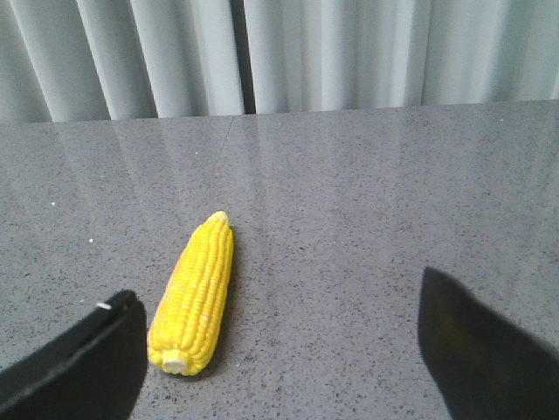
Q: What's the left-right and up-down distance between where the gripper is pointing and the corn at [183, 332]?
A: Left: 7.0 centimetres, then down: 12.4 centimetres
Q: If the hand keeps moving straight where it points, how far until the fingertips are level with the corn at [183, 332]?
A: 15.5 centimetres
